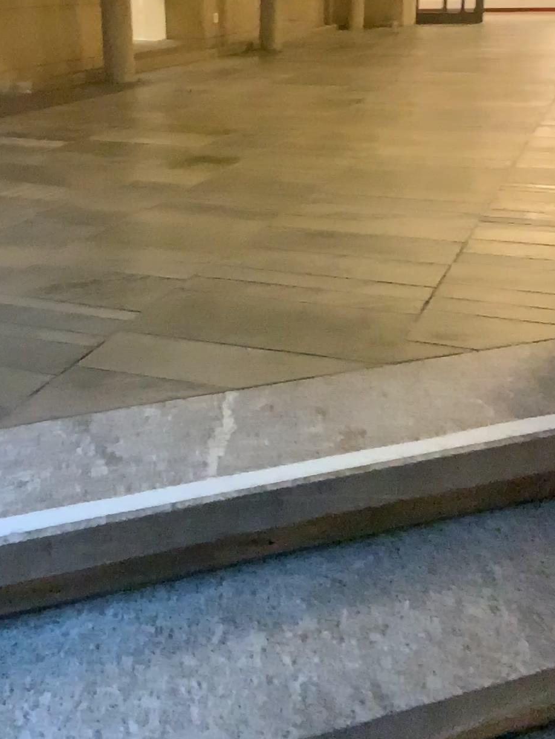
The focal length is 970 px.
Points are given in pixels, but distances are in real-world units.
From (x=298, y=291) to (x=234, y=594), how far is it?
1007mm

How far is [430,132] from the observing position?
176 inches

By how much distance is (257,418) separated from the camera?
5.61 feet

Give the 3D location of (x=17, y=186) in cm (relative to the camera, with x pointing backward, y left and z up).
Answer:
(-340, 94, 66)

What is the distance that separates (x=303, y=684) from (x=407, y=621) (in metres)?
0.20

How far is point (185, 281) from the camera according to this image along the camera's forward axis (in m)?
2.40

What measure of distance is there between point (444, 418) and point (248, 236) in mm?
1236

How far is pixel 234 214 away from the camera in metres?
3.04

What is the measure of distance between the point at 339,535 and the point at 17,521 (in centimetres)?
53

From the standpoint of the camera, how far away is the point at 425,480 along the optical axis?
5.23 feet

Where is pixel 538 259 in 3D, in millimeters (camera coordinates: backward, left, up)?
(-2583, -694, 294)

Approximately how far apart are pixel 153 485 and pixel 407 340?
29.6 inches

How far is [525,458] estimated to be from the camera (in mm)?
1655

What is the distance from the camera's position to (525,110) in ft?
16.3

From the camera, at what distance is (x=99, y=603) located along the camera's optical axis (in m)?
1.46

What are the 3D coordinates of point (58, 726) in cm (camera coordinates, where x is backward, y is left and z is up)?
(-124, 28, -45)

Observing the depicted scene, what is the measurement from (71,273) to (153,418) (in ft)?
2.92

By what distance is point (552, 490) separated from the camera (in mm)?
1762
